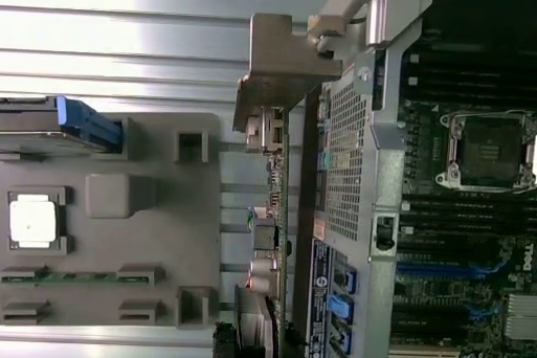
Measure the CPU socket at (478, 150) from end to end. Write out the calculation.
Real span ~ 8.1 cm
Endpoints: (448, 149), (533, 153)
Span in the image = sqrt((533 - 448)**2 + (153 - 149)**2) = 85 px
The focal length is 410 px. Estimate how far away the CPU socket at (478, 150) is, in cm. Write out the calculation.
Depth = focal length * real span / span in the image = 410 * 8.1 / 85 = 39.1 cm
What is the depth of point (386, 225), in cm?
24.3
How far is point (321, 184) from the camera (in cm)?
36.9
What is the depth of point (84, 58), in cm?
39.5
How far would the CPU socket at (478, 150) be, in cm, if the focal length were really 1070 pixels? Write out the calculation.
Depth = focal length * real span / span in the image = 1070 * 8.1 / 85 = 102.0 cm
